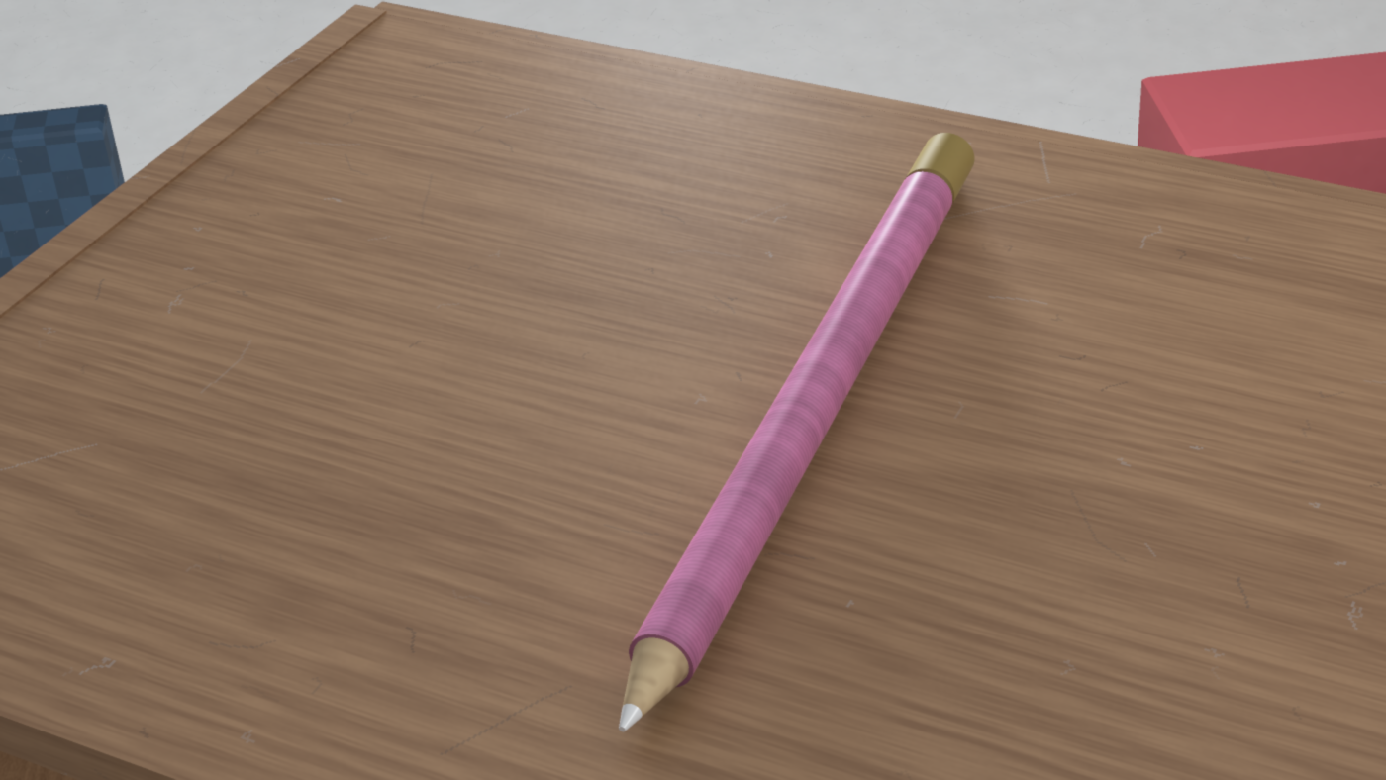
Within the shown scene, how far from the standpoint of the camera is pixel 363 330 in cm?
32.5

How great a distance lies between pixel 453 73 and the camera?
0.385 metres

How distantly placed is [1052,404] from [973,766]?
67 millimetres

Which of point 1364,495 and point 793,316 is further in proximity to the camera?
point 793,316

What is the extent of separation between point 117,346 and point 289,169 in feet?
0.165

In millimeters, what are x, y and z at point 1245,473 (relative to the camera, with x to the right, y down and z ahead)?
(69, 10, 289)

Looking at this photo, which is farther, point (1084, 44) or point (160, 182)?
point (1084, 44)

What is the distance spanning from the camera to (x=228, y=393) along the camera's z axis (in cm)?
31.4

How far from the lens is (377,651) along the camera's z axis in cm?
27.1

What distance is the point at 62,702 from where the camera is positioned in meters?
0.266

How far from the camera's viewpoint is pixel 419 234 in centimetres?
34.5

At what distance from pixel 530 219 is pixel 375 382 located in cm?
4.5

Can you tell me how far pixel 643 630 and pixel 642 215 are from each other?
0.101 meters

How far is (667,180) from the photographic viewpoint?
354mm

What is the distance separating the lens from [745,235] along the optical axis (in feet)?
1.115

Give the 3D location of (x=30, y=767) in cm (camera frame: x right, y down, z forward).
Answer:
(-10.4, 5.9, 36.3)

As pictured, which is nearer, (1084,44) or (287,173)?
(287,173)
